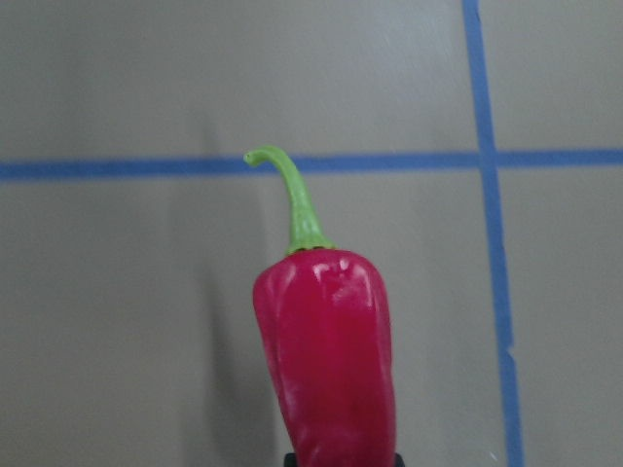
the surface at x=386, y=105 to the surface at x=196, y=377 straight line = 17.6 centimeters.
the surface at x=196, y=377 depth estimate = 23.2 centimeters.
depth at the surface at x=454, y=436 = 24.2 centimeters.
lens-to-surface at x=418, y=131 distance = 24.7 centimeters.
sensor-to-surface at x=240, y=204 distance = 23.6 centimeters.
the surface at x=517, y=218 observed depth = 25.0 centimeters.
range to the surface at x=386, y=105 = 24.6 centimeters.
